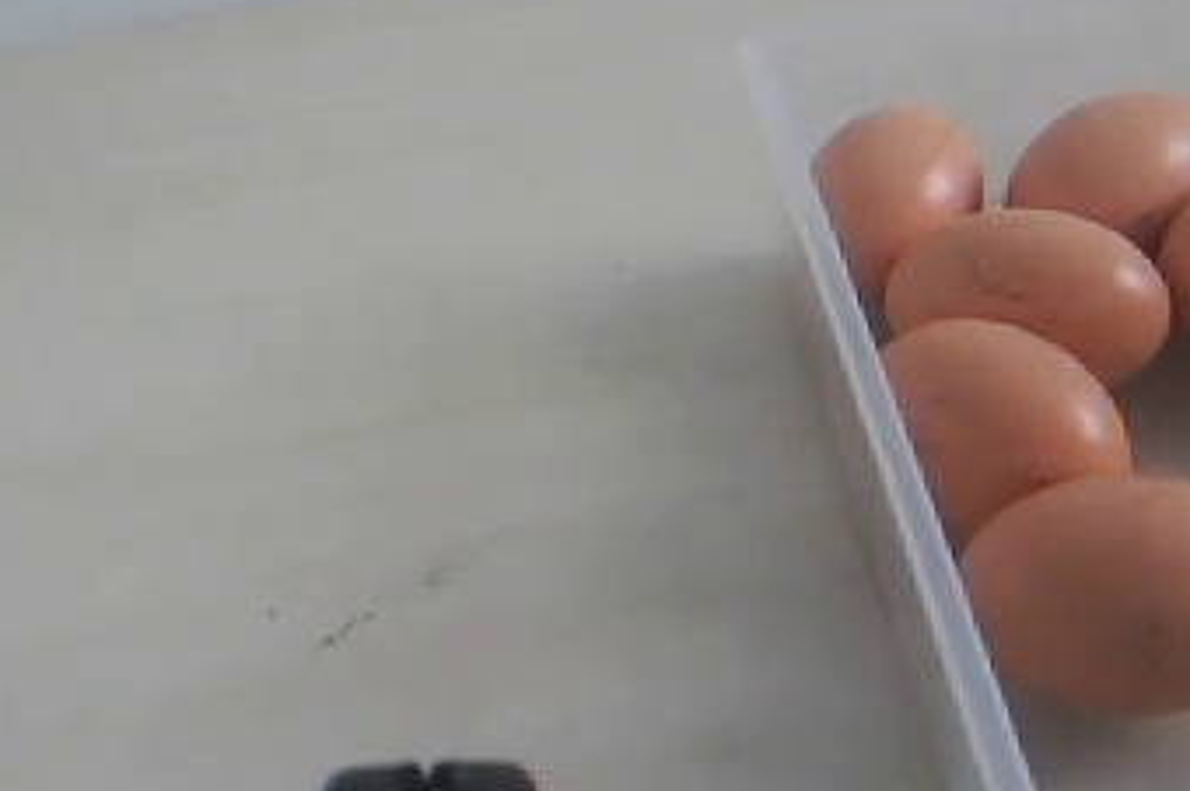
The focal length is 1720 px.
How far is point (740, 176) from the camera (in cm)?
49.7
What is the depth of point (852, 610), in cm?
35.2
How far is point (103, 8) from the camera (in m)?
0.657
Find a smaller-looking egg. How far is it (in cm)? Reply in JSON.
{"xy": [897, 169], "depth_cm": 39.6}
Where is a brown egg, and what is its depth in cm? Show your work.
Pixel: (1132, 596)
Endpoints: (1141, 477), (1141, 715)
Size in the image = 715 - 477 = 238 px
Physical size ≈ 4.1 cm
Depth = focal length * physical size / size in the image = 1720 * 4.1 / 238 = 29.6 cm
